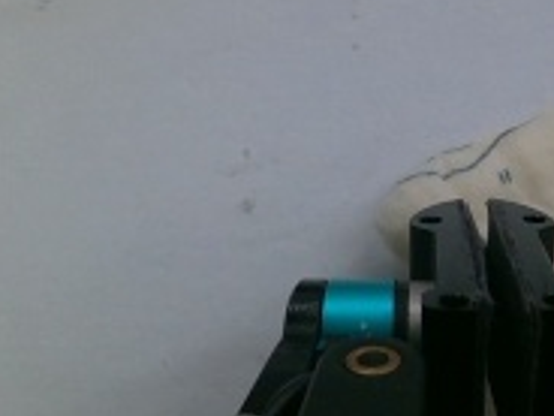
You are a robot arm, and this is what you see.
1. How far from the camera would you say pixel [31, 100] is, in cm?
14.8 centimetres
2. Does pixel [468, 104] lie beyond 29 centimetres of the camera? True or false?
False
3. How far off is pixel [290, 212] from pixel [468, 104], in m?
0.045 metres
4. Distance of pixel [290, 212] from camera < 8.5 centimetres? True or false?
False
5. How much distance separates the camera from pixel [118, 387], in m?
0.111 metres
